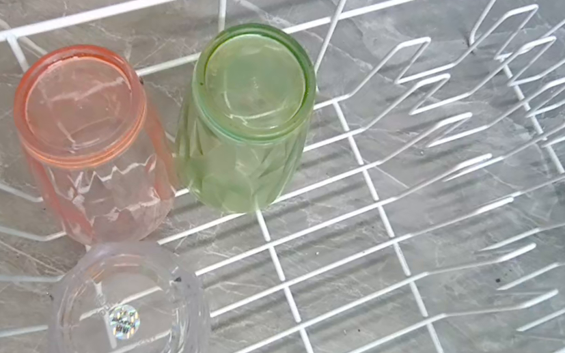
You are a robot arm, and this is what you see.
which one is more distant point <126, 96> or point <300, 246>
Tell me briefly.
Farther: point <300, 246>
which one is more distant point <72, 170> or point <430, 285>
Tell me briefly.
Farther: point <430, 285>
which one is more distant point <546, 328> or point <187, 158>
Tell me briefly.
Farther: point <546, 328>
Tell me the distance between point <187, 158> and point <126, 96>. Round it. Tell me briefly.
About 6 cm apart.
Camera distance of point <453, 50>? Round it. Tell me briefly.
Estimated at 41 cm.
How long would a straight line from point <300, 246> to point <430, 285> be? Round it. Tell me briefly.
Around 10 cm.
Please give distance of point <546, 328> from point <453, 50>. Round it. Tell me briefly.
Around 21 cm, point to point.
